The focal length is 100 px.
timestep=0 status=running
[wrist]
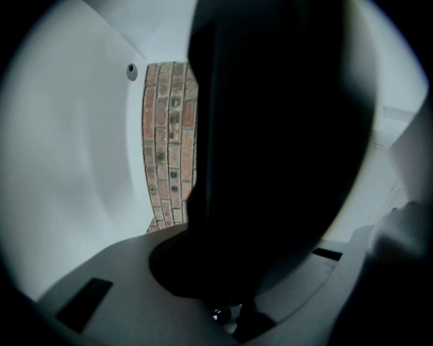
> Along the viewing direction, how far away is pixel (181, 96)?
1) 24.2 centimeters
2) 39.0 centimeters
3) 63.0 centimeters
2
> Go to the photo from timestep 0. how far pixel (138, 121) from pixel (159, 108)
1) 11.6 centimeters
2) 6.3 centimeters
1
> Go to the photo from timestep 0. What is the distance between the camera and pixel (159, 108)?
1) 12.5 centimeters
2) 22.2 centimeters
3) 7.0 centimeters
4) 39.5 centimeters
4
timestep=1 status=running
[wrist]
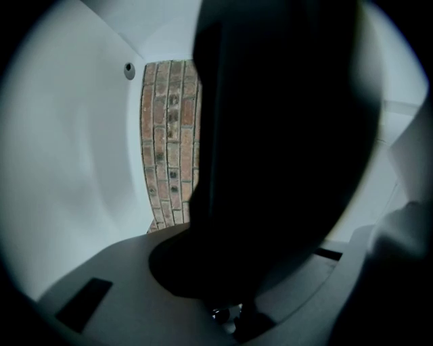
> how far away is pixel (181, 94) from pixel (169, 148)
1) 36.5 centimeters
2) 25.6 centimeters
2
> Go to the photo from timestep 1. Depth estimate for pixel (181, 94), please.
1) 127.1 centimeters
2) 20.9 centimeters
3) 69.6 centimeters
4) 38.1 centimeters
4
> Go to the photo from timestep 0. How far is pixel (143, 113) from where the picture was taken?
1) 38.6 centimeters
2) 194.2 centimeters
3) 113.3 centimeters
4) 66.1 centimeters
1
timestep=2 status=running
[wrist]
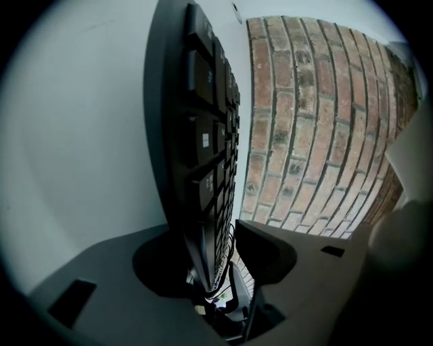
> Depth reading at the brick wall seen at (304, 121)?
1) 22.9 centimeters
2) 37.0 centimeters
1
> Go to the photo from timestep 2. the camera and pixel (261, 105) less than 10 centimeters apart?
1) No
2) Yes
1
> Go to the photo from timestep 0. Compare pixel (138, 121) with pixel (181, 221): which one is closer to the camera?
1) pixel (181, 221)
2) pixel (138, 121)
2
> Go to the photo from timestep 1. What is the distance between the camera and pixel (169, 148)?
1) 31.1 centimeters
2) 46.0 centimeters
2
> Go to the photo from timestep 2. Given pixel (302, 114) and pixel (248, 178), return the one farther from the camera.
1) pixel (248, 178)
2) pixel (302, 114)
1
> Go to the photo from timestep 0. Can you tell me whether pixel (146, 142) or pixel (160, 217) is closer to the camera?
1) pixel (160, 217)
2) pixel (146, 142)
2
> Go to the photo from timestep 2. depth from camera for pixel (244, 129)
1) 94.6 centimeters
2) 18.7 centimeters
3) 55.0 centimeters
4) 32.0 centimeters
4
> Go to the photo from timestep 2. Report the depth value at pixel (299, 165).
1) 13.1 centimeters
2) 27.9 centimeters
2
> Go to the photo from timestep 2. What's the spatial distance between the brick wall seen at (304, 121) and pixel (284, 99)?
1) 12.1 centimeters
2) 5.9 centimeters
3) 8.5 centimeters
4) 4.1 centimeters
3
